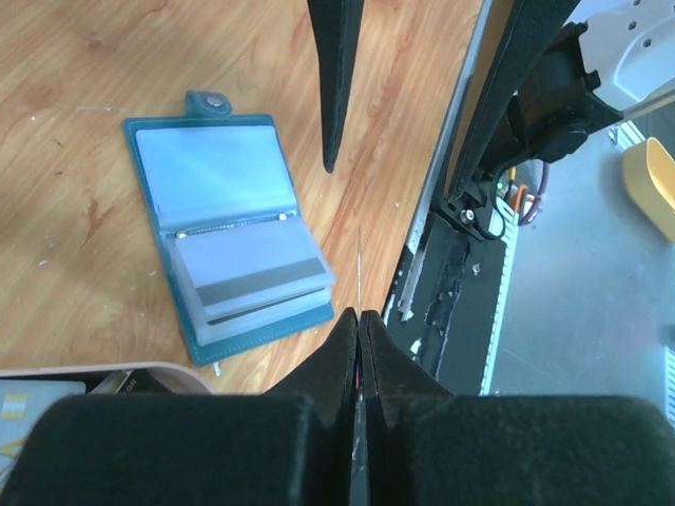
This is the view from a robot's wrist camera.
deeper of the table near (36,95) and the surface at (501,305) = The surface at (501,305).
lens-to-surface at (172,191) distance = 28.3 cm.
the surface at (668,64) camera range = 30.6 cm.
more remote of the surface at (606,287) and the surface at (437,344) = The surface at (606,287).
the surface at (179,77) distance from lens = 31.8 cm.
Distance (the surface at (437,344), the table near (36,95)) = 32.7 cm.
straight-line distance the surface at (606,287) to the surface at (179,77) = 54.1 cm.
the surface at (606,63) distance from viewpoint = 32.3 cm.
